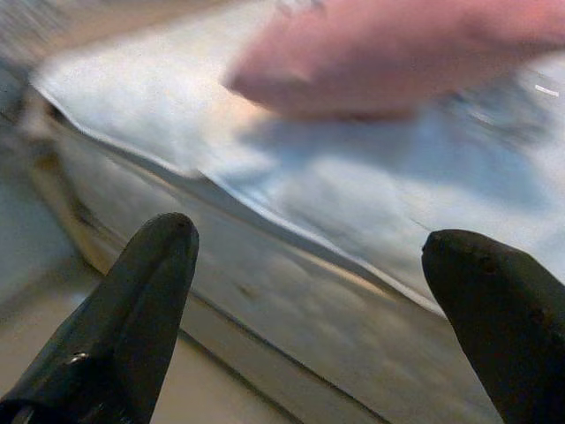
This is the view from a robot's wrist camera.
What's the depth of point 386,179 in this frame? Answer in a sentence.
Point 386,179 sits about 31.9 centimeters away.
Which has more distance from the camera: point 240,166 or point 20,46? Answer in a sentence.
Point 20,46 is deeper.
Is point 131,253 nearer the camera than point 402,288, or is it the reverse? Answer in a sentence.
Point 131,253 is closer.
